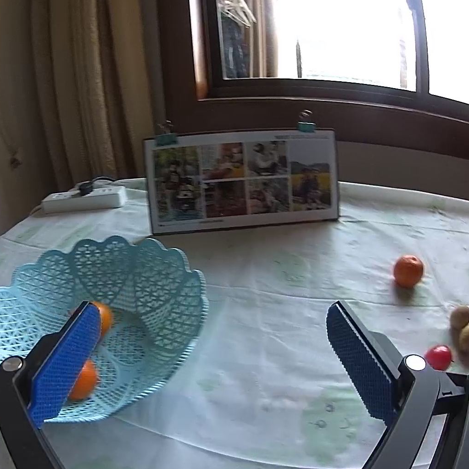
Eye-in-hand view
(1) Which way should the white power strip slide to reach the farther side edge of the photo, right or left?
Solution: Right.
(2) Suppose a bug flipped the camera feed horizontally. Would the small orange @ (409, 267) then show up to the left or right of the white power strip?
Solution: Left.
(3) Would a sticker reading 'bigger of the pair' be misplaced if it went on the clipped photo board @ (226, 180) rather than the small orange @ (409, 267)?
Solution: No.
